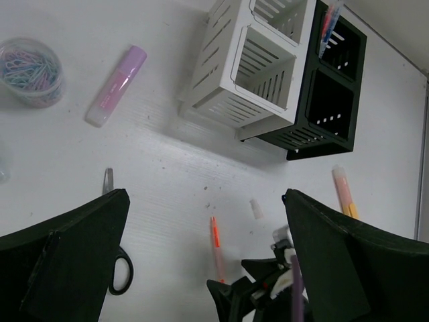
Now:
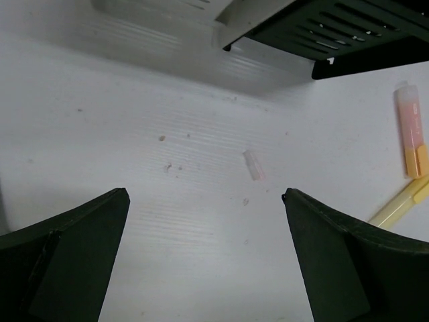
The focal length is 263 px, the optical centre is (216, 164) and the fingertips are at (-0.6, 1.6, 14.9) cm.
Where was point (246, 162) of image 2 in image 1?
[252, 207]
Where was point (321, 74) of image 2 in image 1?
[291, 157]
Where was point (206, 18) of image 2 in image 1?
[235, 125]
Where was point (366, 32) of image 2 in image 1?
[314, 138]
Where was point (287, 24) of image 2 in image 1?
[279, 132]
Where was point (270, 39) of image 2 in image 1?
[266, 138]
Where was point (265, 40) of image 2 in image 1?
[264, 138]
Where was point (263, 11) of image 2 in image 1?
[271, 127]
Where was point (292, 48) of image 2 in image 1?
[278, 143]
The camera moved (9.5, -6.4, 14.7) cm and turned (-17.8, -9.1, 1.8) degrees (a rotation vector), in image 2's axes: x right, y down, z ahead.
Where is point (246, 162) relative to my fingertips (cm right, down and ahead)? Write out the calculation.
Same point in image 1: (252, 207)
Lens distortion: small
Corrected for the turn = (252, 207) rotated by (17.8, 9.1, -1.8) degrees = (296, 123)
Shift in x = 296 − 246 = 50 px
Pixels from centre = 296 − 216 = 80 px
Depth = (focal length × move right − pixels from centre × move ahead) ÷ shift = (263 × 9.5 − 80 × 14.7) ÷ 50 = (2498.5 − 1176) ÷ 50 = 1322.5 ÷ 50 = 26.4 cm
Right of the camera = (x − centre x) × depth ÷ focal length = (246 − 216) × 26.4 ÷ 263 = 3.0 cm
Down from the camera = (y − centre y) × depth ÷ focal length = (162 − 164) × 26.4 ÷ 263 = -0.2 cm
From the fingertips = (right, down, depth) − fingertips = (3.0, -0.2, 26.4) − (-0.6, 1.6, 14.9) = (3.6, -1.8, 11.5) cm
Between the fingers? no
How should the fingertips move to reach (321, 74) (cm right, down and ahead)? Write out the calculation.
Same point in image 1: (291, 157)
Lens distortion: small
Corrected for the turn = (291, 157) rotated by (17.8, 9.1, -1.8) degrees = (344, 65)
Shift in x = 344 − 321 = 23 px
Pixels from centre = 344 − 216 = 128 px
Depth = (focal length × move right − pixels from centre × move ahead) ÷ shift = (263 × 9.5 − 128 × 14.7) ÷ 23 = (2498.5 − 1881.6) ÷ 23 = 616.9 ÷ 23 = 26.8 cm
Right of the camera ≈ 10.8 cm
Down from the camera ≈ -9.3 cm
From the fingertips = (right, down, depth) − fingertips = (10.8, -9.3, 26.8) − (-0.6, 1.6, 14.9) = (11.4, -10.9, 11.9) cm
Between the fingers? no
